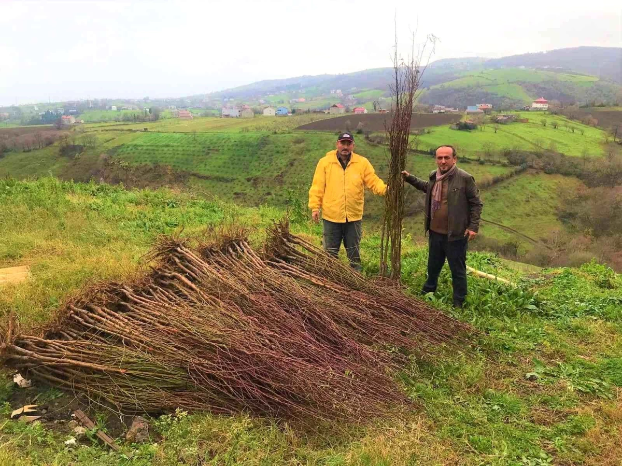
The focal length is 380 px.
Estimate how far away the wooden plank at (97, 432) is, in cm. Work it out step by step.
Opposite edges: (74, 410), (118, 451)
True size ≈ 40.1 cm
Size in pixels = √((118 - 74)² + (451 - 410)²) = 60 px
Distance = focal length × true size / size in pixels = 380 × 40.1 / 60 = 254.0 cm
